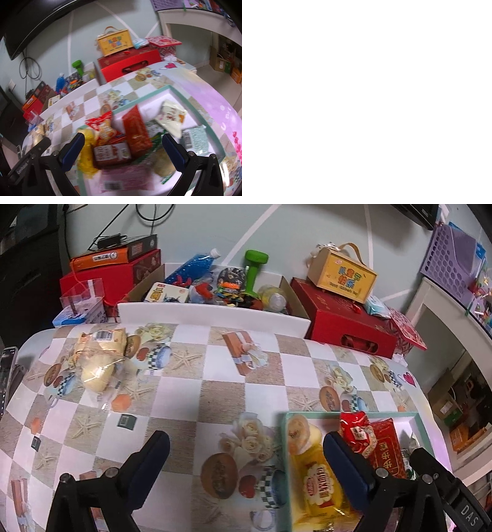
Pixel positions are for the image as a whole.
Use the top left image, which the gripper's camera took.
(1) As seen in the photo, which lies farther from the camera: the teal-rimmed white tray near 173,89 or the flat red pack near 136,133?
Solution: the teal-rimmed white tray
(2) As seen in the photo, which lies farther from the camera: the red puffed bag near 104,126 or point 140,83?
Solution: point 140,83
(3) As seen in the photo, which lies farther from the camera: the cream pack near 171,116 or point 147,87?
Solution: point 147,87
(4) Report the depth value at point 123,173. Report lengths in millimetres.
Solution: about 128 millimetres
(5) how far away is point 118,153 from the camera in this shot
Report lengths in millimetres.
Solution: about 157 millimetres
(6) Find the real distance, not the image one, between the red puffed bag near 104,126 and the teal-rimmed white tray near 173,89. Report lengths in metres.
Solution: about 0.193 metres
